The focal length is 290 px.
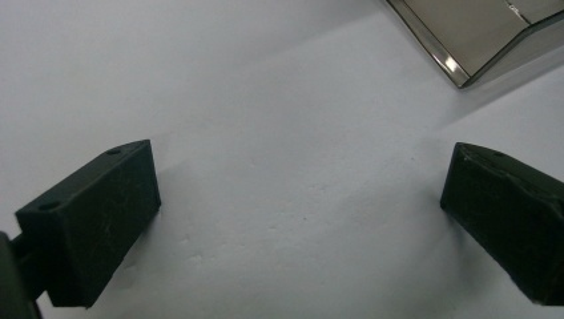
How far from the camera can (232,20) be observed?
0.125 meters

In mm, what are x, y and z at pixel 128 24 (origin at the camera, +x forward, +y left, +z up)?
(121, 65, 57)

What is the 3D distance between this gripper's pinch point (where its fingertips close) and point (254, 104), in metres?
0.022

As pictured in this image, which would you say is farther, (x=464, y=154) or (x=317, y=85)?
(x=317, y=85)

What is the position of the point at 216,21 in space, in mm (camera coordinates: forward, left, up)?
(124, 28, 59)

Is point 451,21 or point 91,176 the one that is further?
point 451,21

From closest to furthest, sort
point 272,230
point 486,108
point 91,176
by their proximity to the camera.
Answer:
point 91,176 < point 272,230 < point 486,108

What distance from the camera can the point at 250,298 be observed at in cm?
8.3

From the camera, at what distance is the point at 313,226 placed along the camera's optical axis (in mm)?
91

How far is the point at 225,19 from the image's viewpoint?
0.125 m

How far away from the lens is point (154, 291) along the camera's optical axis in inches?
3.23

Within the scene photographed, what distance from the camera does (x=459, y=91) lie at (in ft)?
0.378

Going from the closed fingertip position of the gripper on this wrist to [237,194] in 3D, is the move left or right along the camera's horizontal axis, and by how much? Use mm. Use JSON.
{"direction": "left", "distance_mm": 19}

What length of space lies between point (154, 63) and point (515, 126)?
0.142m

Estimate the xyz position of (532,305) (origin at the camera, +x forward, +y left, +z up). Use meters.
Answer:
(0.084, -0.074, -0.043)

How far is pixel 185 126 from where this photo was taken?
103 mm

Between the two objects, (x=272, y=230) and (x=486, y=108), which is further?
(x=486, y=108)

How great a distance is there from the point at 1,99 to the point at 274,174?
0.338ft

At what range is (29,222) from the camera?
0.164 ft

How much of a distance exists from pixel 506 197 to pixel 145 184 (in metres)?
0.087

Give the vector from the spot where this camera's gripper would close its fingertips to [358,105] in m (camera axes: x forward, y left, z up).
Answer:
(0.003, -0.024, 0.016)

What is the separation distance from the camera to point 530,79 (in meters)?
0.119

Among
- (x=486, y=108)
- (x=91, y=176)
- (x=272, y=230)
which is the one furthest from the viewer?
(x=486, y=108)

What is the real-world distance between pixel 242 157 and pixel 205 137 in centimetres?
1.5

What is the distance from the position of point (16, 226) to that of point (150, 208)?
41mm

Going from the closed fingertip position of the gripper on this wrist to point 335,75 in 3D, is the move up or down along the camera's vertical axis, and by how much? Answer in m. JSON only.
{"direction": "up", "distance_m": 0.029}

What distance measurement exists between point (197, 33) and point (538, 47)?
14.4 centimetres
